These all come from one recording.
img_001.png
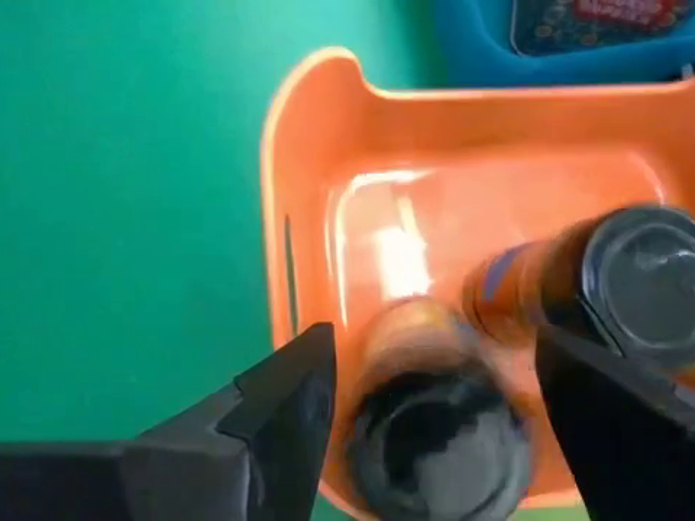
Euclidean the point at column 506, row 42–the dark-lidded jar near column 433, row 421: 208 millimetres
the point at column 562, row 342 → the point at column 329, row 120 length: 118 millimetres
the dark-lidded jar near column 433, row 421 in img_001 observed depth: 101 millimetres
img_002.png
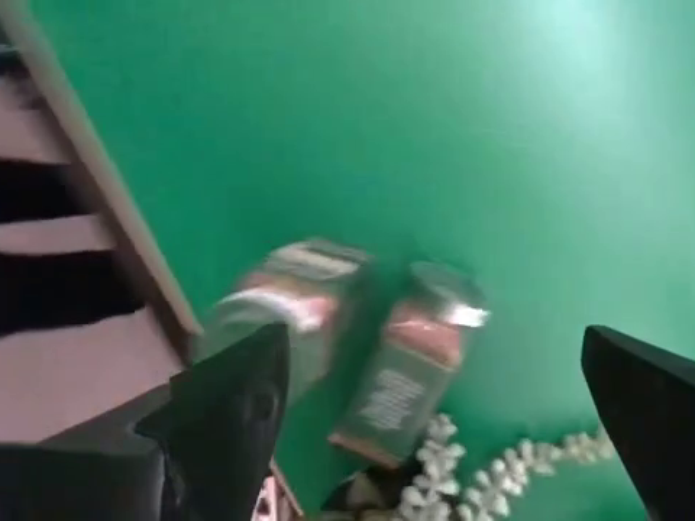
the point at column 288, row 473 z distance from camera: 316 millimetres
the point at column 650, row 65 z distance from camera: 205 millimetres
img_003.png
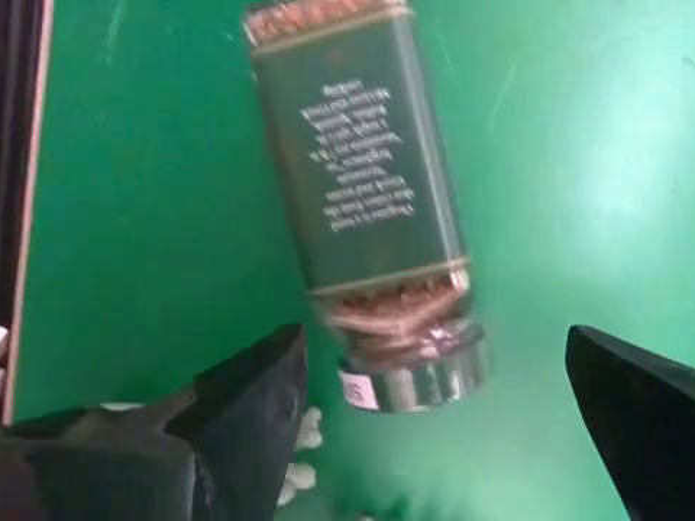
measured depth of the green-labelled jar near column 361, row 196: 114 millimetres
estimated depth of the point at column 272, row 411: 85 millimetres
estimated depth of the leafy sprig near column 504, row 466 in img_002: 276 millimetres
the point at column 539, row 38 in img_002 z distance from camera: 214 millimetres
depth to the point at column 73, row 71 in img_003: 175 millimetres
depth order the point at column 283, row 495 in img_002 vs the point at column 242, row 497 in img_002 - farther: the point at column 283, row 495 in img_002
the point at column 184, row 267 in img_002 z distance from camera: 292 millimetres
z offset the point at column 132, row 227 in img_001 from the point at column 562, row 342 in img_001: 130 millimetres
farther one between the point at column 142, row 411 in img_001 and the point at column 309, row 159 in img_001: the point at column 142, row 411 in img_001
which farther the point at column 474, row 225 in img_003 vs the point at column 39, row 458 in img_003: the point at column 474, row 225 in img_003
